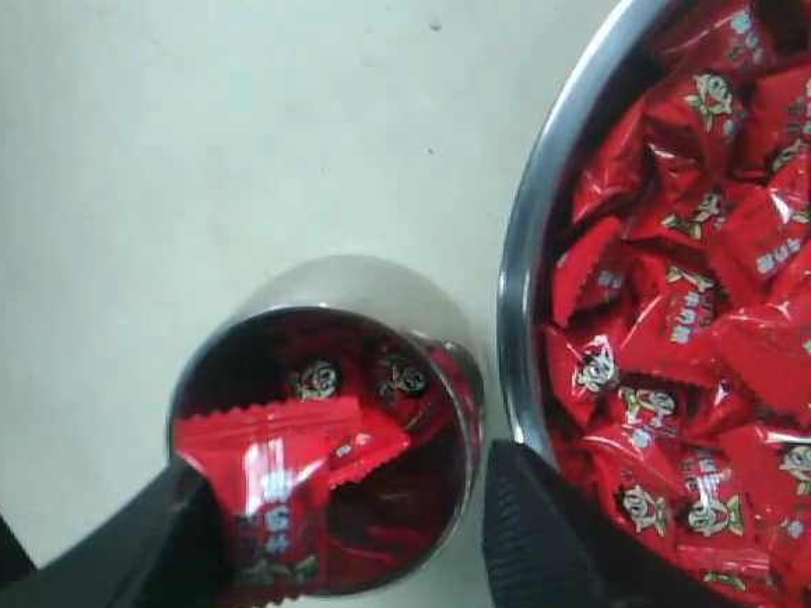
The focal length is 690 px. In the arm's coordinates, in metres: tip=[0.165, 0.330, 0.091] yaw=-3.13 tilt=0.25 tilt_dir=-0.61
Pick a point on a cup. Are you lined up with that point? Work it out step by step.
Cup: at (337, 287)
Spot straight below the gripper: (358, 489)
Gap right in the picture ≈ -0.015 m
Gap up in the picture ≈ 0.026 m
Picture right, in the arm's axes = (cos(yaw), sin(yaw)) = (cos(-3.13), sin(-3.13)) = (-1.000, -0.012)
Picture up, in the arm's axes = (-sin(yaw), cos(yaw)) = (0.012, -1.000)
Move = gap right * picture right + gap up * picture up = -0.015 * (-1.000, -0.012) + 0.026 * (0.012, -1.000) = (0.015, -0.026) m
Target = tip + move = (0.165, 0.330) + (0.015, -0.026) = (0.180, 0.304) m
Length of the move = sqrt(0.015^2 + (-0.026)^2) = 0.030 m
Lined up (within 0.02 m)? 0.030 >= 0.02, so no
